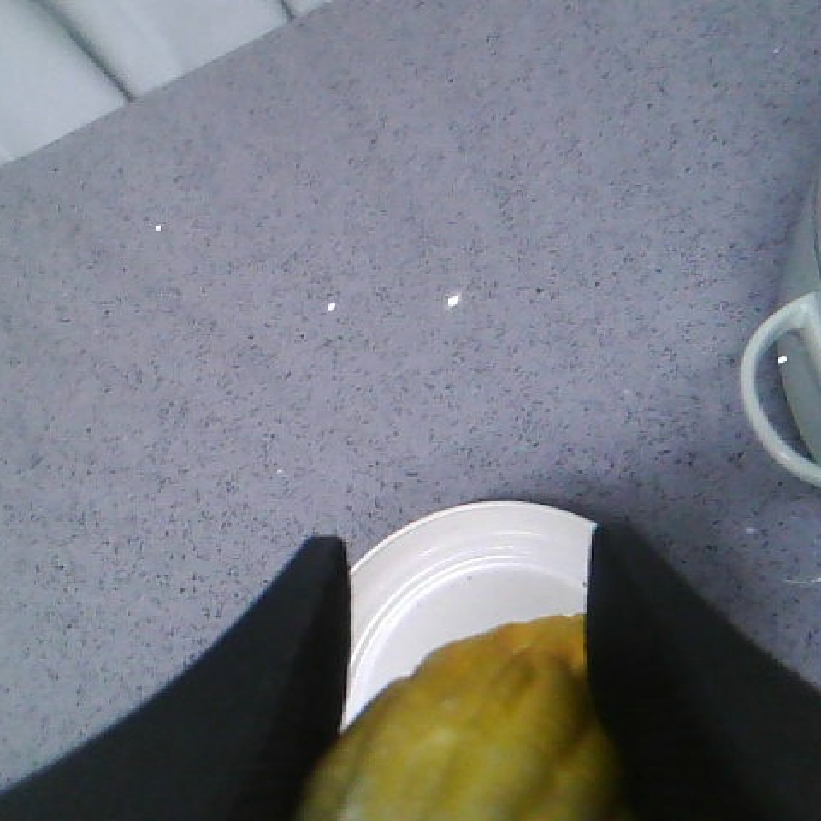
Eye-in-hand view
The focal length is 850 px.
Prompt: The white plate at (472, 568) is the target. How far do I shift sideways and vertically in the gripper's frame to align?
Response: Right 0.6 cm, then down 15.8 cm.

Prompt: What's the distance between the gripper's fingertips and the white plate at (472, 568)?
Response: Approx. 28.4 cm.

